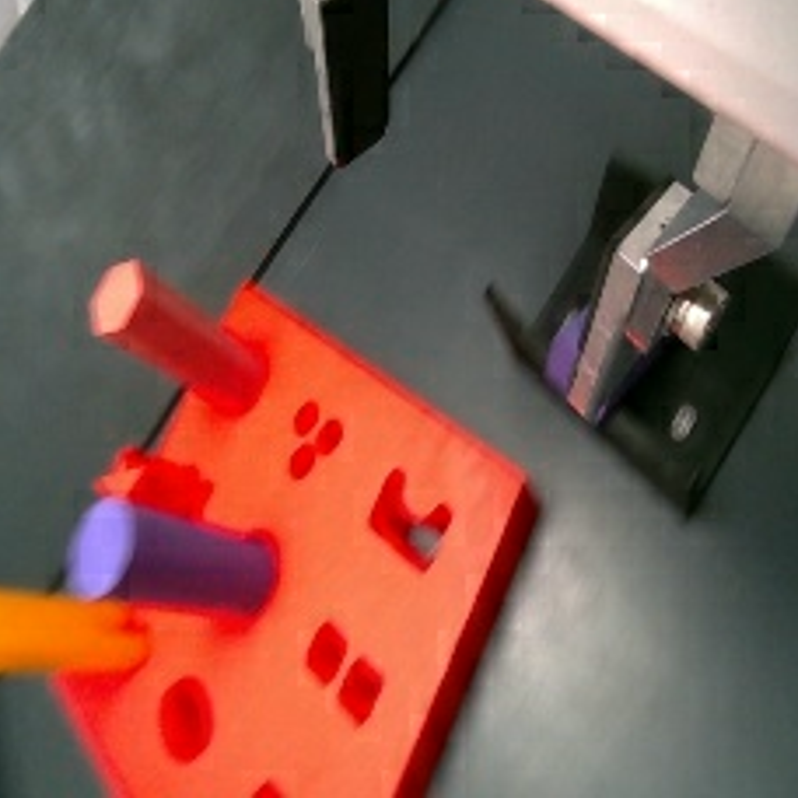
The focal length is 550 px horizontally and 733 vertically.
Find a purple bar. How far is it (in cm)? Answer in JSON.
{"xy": [117, 551], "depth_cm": 22.9}
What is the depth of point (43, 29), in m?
0.383
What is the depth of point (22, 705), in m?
0.418
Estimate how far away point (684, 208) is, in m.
0.101
